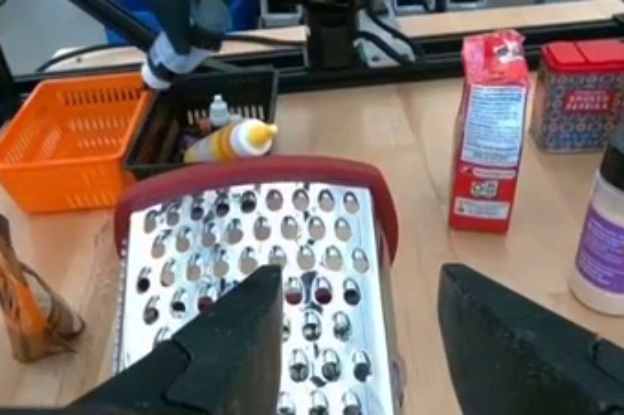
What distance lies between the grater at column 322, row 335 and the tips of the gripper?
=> approx. 146 mm
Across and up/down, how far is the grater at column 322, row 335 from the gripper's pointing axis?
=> left 2 mm, down 90 mm
